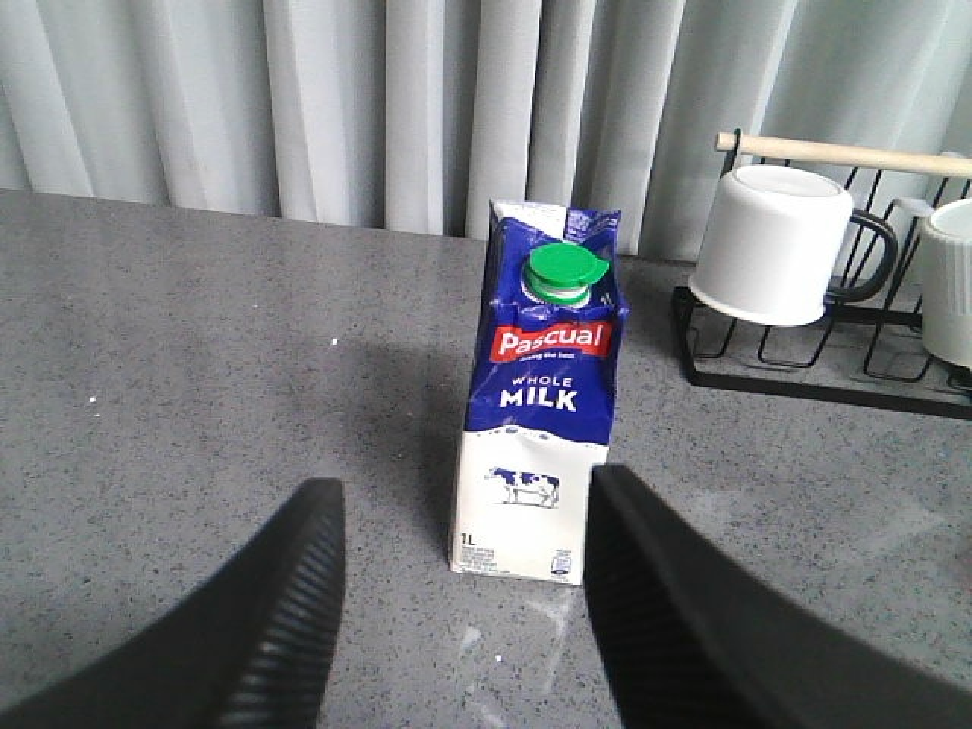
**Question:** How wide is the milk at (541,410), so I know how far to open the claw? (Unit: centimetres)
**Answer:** 6.8

